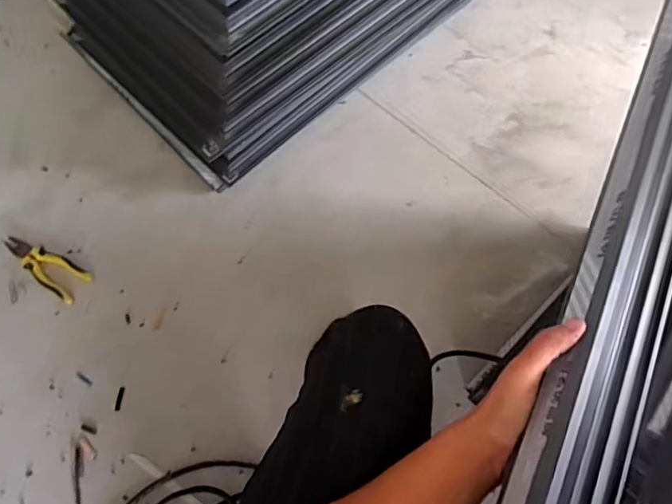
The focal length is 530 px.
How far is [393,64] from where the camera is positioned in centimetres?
131.1

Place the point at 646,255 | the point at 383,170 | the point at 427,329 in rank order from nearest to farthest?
the point at 646,255 < the point at 427,329 < the point at 383,170

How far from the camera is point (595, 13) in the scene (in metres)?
1.460

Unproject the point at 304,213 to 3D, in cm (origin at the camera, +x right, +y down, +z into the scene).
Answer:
(-6.9, -8.3, 112.1)

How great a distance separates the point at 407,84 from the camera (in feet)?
4.249

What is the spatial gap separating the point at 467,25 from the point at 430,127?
34.5 cm

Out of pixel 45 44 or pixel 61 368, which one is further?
pixel 45 44

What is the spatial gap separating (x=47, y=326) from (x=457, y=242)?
2.617ft

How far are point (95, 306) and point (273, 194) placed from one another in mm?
418

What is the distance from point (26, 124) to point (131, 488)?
80.8cm

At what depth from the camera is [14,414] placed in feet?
2.917

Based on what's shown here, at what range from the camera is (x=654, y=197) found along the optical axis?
51.0 centimetres

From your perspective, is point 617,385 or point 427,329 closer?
point 617,385

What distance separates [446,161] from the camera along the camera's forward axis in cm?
118.5

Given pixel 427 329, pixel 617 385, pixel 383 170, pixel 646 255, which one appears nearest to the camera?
pixel 617 385

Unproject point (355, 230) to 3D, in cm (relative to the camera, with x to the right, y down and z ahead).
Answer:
(3.9, -4.6, 110.9)

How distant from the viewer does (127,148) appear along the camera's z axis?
111.6cm

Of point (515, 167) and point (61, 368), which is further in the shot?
point (515, 167)

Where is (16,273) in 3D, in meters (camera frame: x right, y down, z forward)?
(-0.611, 0.040, 0.982)

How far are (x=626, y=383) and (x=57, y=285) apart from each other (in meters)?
0.930

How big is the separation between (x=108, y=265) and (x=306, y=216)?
409mm

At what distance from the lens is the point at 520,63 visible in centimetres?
136.5

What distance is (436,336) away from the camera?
41.02 inches
